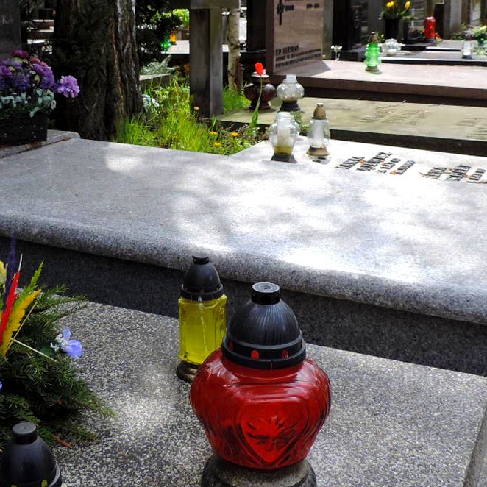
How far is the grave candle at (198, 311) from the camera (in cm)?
213.5
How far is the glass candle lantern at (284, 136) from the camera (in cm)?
525.4
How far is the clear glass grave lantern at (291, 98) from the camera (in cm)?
610.2
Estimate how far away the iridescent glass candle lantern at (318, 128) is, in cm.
546.9
